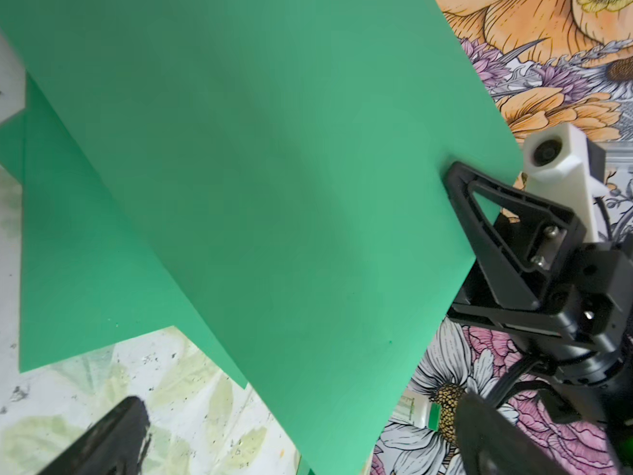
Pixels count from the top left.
Operator: Quick one: depth of the top green sheet located at column 254, row 179?
Robot: 13.6 centimetres
Operator: vertical offset, wrist-cam image, gripper line to the top green sheet located at column 254, row 179
Robot: 4.5 centimetres up
Operator: how far is the top green sheet located at column 254, row 179 off the gripper centerline, left or right?
Robot: 2.2 centimetres to the left
